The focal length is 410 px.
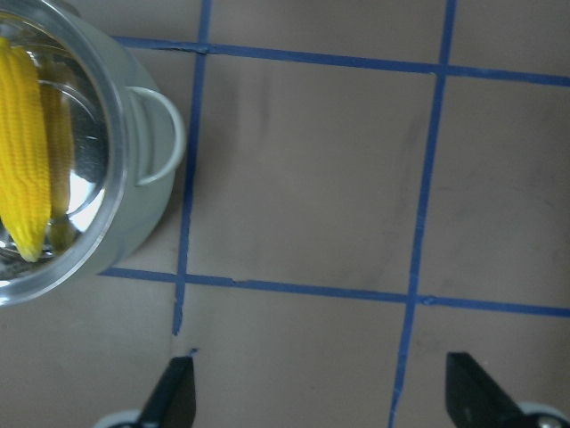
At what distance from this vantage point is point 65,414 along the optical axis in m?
0.46

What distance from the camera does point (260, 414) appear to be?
452 mm

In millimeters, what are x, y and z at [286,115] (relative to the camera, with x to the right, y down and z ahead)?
(0, -101, 416)

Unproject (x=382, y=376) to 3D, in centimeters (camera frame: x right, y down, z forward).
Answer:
(10.4, 17.4, 44.6)

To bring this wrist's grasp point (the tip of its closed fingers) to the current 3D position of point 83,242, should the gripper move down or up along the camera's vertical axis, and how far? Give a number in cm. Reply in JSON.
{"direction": "up", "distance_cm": 3.8}

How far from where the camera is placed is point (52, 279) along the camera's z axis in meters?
0.30

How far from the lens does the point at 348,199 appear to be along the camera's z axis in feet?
1.39

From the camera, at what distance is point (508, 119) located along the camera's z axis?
41.4 cm

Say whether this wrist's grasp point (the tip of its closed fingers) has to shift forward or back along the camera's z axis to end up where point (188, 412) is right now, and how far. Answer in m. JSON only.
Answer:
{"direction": "back", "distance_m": 0.023}

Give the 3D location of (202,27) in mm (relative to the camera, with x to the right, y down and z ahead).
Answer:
(-83, -186, 408)

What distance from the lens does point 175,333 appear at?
17.45 inches

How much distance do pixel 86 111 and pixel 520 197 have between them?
430 millimetres

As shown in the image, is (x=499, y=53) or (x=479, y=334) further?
(x=479, y=334)

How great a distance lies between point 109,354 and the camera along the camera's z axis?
1.466ft

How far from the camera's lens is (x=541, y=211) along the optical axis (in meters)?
0.42

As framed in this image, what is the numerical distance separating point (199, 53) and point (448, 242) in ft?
1.04

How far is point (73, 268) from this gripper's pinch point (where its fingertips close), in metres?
0.22

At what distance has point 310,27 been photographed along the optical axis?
16.02 inches

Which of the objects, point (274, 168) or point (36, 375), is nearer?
point (274, 168)

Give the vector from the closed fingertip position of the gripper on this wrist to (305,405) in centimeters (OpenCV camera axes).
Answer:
(0.8, 14.9, 29.0)

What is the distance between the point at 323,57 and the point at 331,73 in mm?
17

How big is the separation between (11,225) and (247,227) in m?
0.21

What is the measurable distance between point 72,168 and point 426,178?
34.1 centimetres
